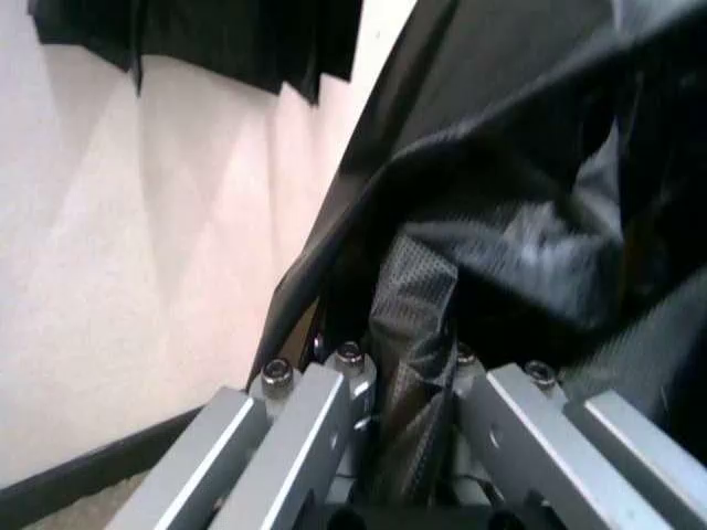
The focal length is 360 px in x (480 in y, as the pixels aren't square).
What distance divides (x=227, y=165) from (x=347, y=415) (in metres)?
0.366

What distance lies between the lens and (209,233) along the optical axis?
1.377 feet

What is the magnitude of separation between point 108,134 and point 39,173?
0.060 m

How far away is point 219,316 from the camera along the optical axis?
0.466m

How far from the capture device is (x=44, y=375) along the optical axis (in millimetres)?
368

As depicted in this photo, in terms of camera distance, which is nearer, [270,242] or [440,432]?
[440,432]

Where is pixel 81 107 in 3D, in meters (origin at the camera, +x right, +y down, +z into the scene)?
(-0.235, -0.104, 0.310)

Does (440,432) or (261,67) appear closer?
(440,432)

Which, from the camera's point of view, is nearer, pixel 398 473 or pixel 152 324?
pixel 398 473

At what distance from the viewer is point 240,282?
0.467m

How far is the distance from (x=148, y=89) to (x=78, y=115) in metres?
0.059

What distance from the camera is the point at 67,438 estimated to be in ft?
1.333

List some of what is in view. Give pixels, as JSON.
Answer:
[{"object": "garbage bag", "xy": [414, 332]}]

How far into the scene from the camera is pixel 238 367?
0.513 m

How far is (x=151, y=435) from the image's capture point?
469mm

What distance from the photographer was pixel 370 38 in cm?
45.2

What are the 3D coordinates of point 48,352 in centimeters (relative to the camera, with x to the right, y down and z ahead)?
(-30.9, 6.6, 36.2)
